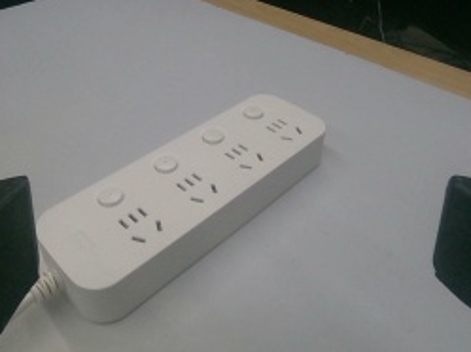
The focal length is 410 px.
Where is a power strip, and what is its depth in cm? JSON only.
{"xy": [139, 224], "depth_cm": 22.7}
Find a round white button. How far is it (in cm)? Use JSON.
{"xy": [254, 112], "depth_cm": 30.5}
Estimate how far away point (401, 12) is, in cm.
206.4
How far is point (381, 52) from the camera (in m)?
0.486
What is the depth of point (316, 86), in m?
0.397
